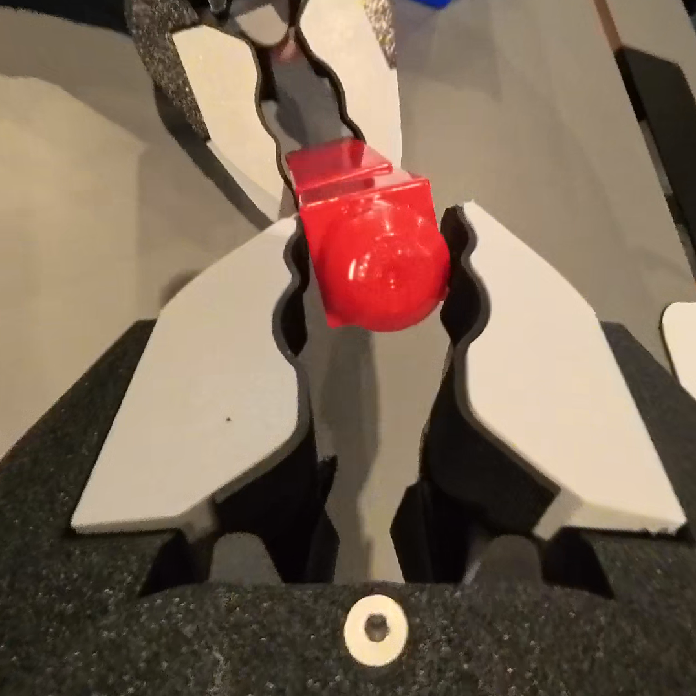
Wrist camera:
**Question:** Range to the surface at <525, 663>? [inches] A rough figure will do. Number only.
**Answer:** 2

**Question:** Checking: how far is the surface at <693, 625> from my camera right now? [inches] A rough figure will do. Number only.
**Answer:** 2

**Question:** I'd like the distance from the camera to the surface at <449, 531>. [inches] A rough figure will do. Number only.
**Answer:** 10

